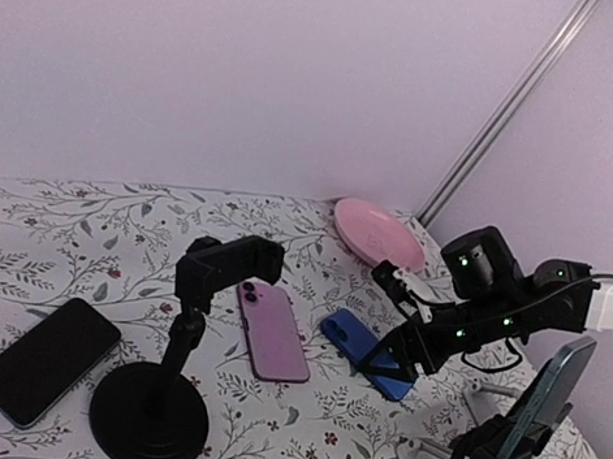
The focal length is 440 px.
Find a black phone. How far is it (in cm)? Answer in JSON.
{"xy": [34, 372], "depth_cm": 32.4}
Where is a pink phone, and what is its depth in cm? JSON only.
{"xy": [273, 343], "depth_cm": 51.2}
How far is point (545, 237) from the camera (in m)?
0.847
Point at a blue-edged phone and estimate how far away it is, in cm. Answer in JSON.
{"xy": [340, 327], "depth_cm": 58.5}
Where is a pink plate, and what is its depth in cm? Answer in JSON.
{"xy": [375, 236], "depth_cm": 84.3}
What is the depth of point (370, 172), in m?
0.848
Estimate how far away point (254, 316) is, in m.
0.527
